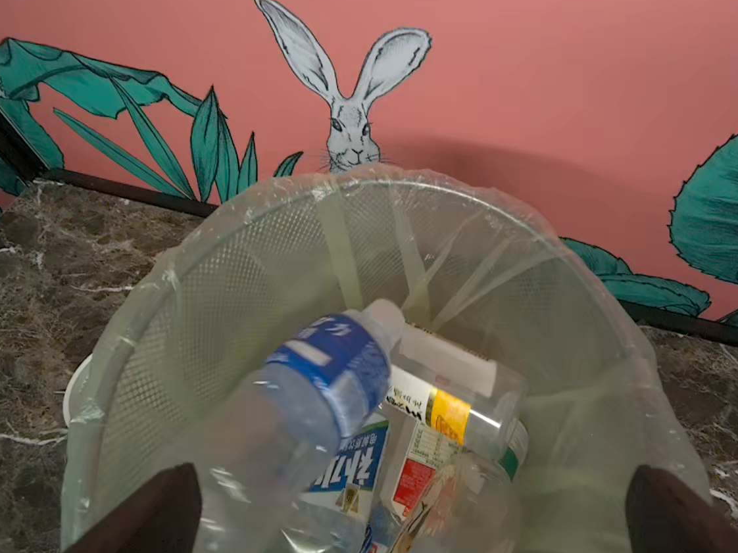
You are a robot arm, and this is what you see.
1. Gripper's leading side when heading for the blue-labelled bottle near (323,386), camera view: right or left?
left
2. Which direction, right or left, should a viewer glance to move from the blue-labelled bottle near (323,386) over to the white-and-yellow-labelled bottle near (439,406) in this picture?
right
